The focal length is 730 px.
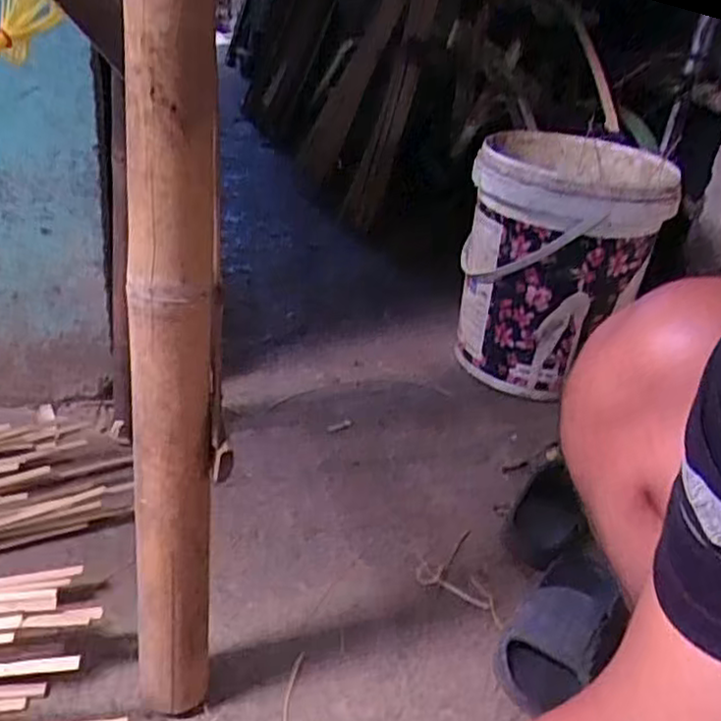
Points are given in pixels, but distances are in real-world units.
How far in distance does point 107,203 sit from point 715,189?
1.003m

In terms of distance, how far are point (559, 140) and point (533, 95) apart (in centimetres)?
50.5

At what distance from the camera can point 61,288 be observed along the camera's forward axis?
0.968 m

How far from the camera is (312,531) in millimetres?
893

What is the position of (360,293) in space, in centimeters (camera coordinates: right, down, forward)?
(0.1, -17.0, 184.6)

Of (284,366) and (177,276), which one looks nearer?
(177,276)

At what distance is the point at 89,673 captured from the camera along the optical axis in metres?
0.683

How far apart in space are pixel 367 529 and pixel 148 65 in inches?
24.37

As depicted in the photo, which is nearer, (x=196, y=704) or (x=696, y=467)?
(x=696, y=467)

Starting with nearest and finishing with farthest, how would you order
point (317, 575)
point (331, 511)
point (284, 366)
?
point (317, 575) < point (331, 511) < point (284, 366)

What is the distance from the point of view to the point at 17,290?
3.100ft

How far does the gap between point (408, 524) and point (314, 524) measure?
0.386 feet

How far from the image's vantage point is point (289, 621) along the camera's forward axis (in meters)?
0.768

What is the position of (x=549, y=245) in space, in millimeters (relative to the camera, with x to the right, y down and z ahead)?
(280, -171, 1082)

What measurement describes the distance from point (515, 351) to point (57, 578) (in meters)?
0.762

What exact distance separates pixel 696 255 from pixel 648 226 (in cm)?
34.7

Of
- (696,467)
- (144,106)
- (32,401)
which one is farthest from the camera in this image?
(32,401)

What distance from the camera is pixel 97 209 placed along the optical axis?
0.935 m

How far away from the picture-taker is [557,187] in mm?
1040

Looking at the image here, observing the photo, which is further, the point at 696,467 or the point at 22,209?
the point at 22,209

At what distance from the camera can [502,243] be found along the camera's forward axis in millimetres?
1145

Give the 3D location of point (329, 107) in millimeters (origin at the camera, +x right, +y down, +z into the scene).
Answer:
(-98, -802, 2315)

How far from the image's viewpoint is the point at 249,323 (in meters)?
1.346
